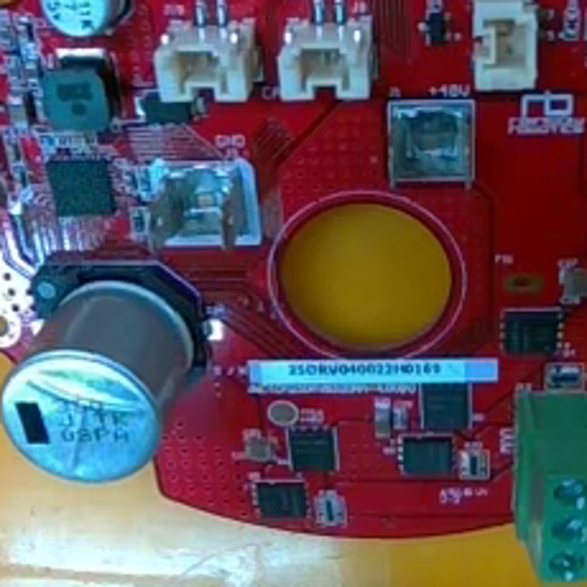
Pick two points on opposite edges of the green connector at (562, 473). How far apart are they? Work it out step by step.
True span ≈ 2.1 cm
Edges: (562, 391), (562, 580)
Apparent span = 580 − 391 = 189 px
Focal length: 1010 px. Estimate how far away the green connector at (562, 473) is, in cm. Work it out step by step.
Depth = focal length × true span ÷ apparent span = 1010 × 2.1 ÷ 189 = 11.2 cm
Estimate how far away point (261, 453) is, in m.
0.118
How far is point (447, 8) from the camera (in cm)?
9.3
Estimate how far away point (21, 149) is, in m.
0.100
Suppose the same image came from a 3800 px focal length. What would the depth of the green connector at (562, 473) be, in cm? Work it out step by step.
Depth = focal length × true span ÷ apparent span = 3800 × 2.1 ÷ 189 = 42.2 cm
